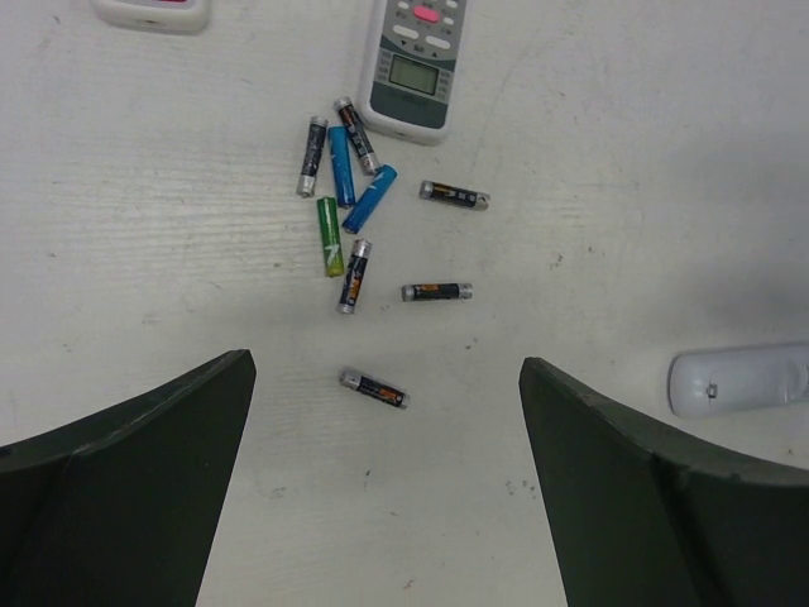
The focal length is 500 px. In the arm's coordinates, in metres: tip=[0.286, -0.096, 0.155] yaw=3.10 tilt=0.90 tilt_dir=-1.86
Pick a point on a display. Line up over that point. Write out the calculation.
Display: at (411, 75)
Spot straight below the gripper: (324, 331)
Offset right in the picture ≈ 0.044 m
Offset up in the picture ≈ 0.143 m
Picture right, in the arm's axes = (cos(yaw), sin(yaw)) = (cos(3.10), sin(3.10)) = (-0.999, 0.042)
Picture up, in the arm's axes = (-sin(yaw), cos(yaw)) = (-0.042, -0.999)
Move = offset right × picture right + offset up × picture up = 0.044 × (-0.999, 0.042) + 0.143 × (-0.042, -0.999) = (-0.050, -0.141) m
Target = tip + move = (0.286, -0.096) + (-0.050, -0.141) = (0.236, -0.237) m
Length of the move = √((-0.050)² + (-0.141)²) = 0.150 m
Lined up already (within 0.02 m)? 0.150 ≥ 0.02, so no
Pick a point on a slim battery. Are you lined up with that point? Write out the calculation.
Slim battery: at (316, 139)
Spot straight below the gripper: (324, 331)
Offset right in the picture ≈ -0.006 m
Offset up in the picture ≈ 0.105 m
Picture right, in the arm's axes = (cos(yaw), sin(yaw)) = (cos(3.10), sin(3.10)) = (-0.999, 0.042)
Picture up, in the arm's axes = (-sin(yaw), cos(yaw)) = (-0.042, -0.999)
Move = offset right × picture right + offset up × picture up = -0.006 × (-0.999, 0.042) + 0.105 × (-0.042, -0.999) = (0.002, -0.105) m
Target = tip + move = (0.286, -0.096) + (0.002, -0.105) = (0.288, -0.201) m
Length of the move = √(0.002² + (-0.105)²) = 0.105 m
Lined up (within 0.02 m)? 0.105 ≥ 0.02, so no
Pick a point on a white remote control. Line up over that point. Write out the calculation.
White remote control: at (413, 37)
Spot straight below the gripper: (324, 331)
Offset right in the picture ≈ 0.045 m
Offset up in the picture ≈ 0.163 m
Picture right, in the arm's axes = (cos(yaw), sin(yaw)) = (cos(3.10), sin(3.10)) = (-0.999, 0.042)
Picture up, in the arm's axes = (-sin(yaw), cos(yaw)) = (-0.042, -0.999)
Move = offset right × picture right + offset up × picture up = 0.045 × (-0.999, 0.042) + 0.163 × (-0.042, -0.999) = (-0.052, -0.161) m
Target = tip + move = (0.286, -0.096) + (-0.052, -0.161) = (0.234, -0.257) m
Length of the move = √((-0.052)² + (-0.161)²) = 0.169 m
Lined up already (within 0.02 m)? 0.169 ≥ 0.02, so no
